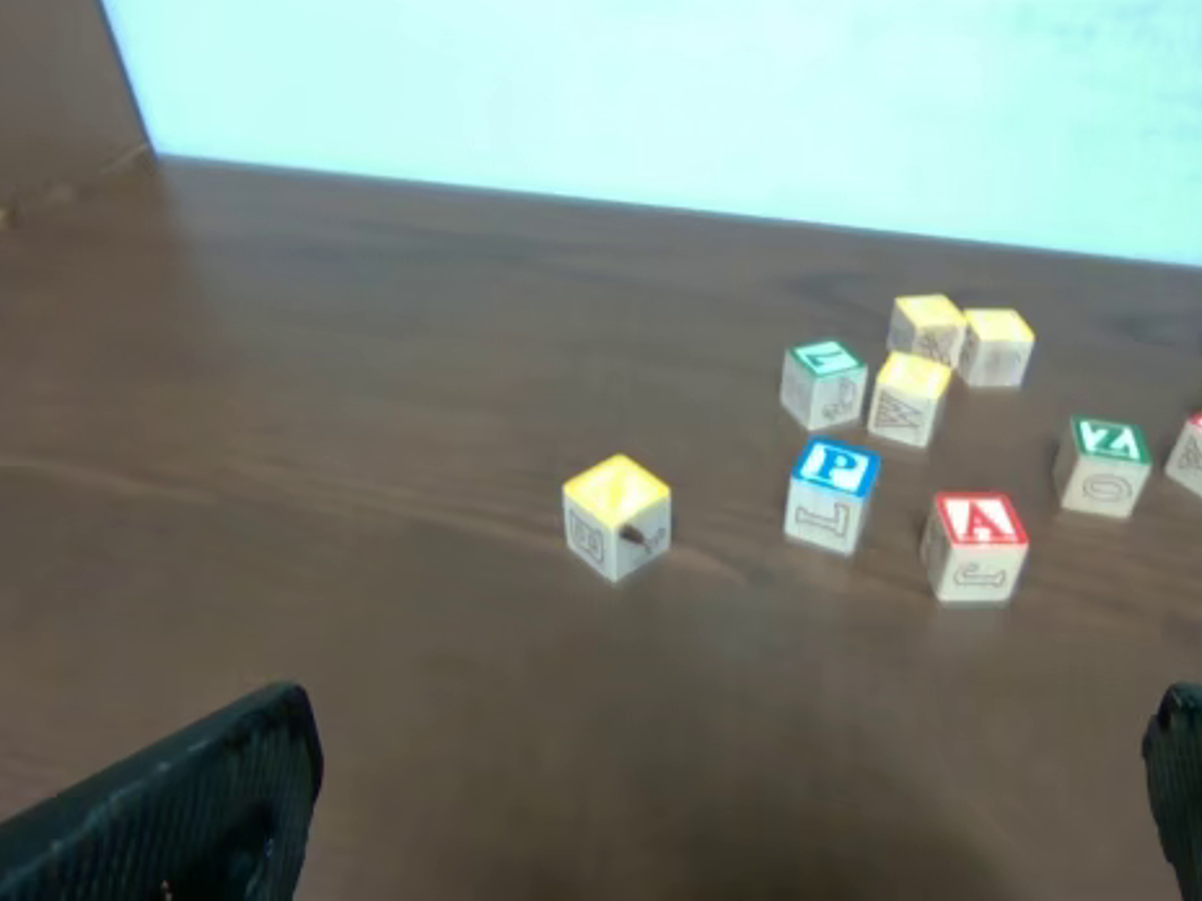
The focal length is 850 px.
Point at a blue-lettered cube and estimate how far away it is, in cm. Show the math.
Pixel: (838, 469)
Edge pixels: (814, 546), (843, 443)
Size in the image = √((843 - 814)² + (546 - 443)²) = 107 px
Physical size ≈ 4.3 cm
Distance = focal length · physical size / size in the image = 850 · 4.3 / 107 = 34.2 cm
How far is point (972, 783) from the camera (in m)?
0.261
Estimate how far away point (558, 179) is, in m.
0.617
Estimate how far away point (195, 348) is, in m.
0.432
